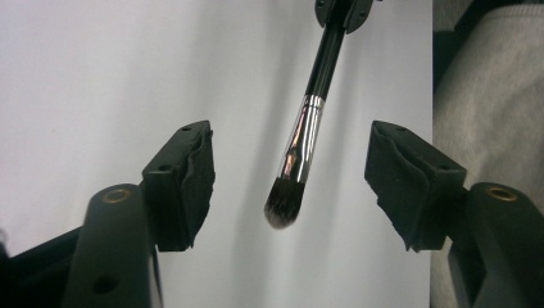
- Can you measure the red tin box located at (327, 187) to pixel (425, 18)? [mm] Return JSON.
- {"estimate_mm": null}
- From this vantage point, how far off is the makeup brush located at (306, 136)? [mm] Return JSON.
- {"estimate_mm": 134}
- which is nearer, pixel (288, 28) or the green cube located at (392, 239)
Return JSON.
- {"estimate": null}
